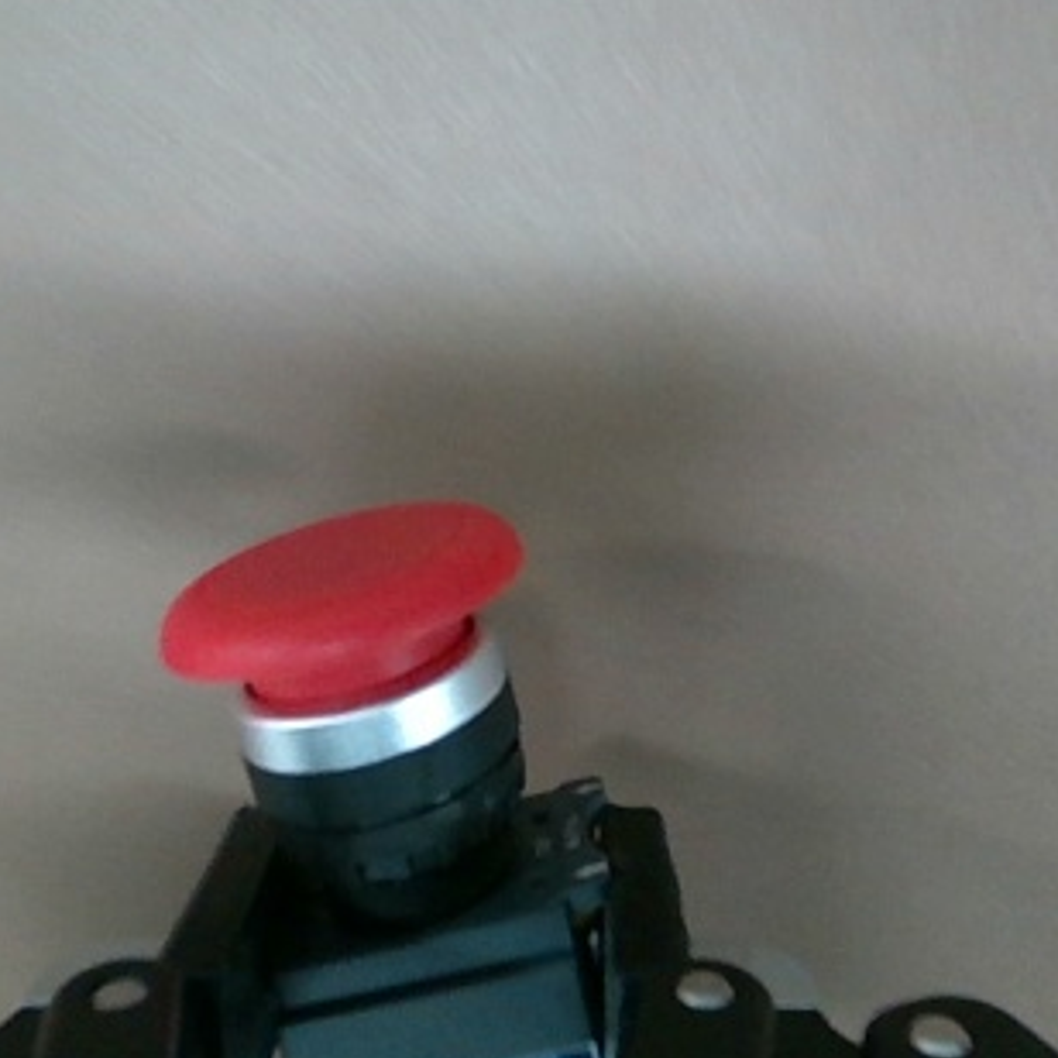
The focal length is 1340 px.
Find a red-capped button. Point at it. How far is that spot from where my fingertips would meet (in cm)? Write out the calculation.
Where the fingertips would meet: at (442, 885), depth ≈ 16.4 cm
Red-capped button: at (345, 609), depth ≈ 12.9 cm
Forward = object depth - fingertip depth = 12.9 - 16.4 = -3.5 cm
Right of the fingertips ≈ -0.7 cm
Down from the fingertips ≈ -4.0 cm
Total distance = √(forward² + right² + down²) = √((-3.5)² + (-0.7)² + (-4.0)²) = 5.4 cm
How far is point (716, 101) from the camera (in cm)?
17.5
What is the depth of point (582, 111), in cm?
17.5
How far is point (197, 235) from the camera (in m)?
0.18
